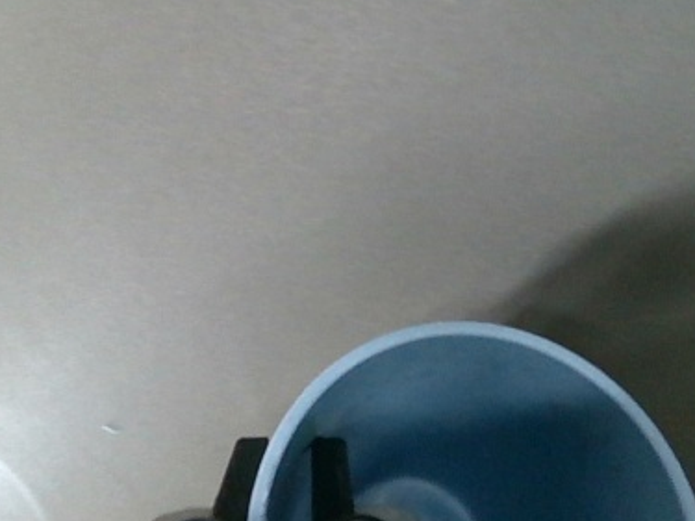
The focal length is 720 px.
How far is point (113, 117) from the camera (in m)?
0.226
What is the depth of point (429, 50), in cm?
15.9
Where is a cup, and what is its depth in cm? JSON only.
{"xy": [555, 455], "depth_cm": 16.4}
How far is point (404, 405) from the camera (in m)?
0.172
